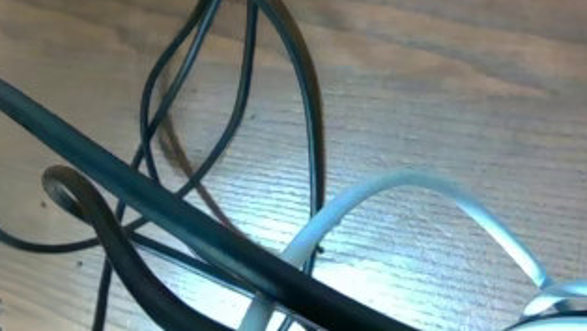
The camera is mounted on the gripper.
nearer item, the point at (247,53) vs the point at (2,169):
The point at (247,53)
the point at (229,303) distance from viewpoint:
336 mm
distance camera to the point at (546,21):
274 mm
